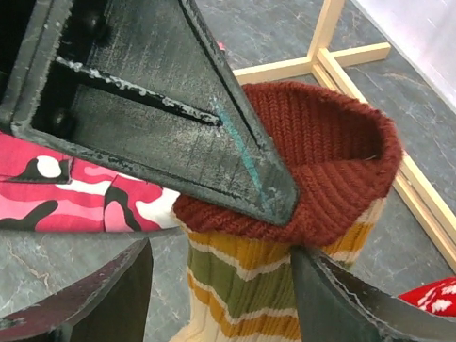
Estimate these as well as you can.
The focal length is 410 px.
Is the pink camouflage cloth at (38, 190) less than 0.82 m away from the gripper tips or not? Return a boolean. true
